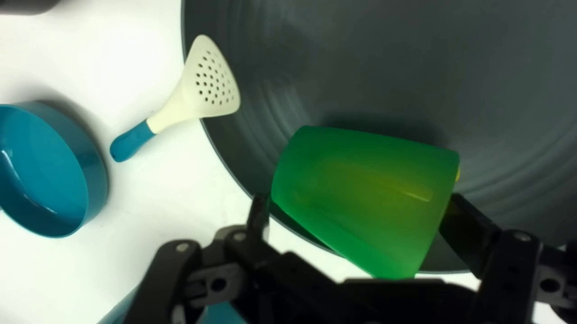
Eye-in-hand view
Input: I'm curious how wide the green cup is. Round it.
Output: 8 cm
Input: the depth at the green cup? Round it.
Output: 15 cm
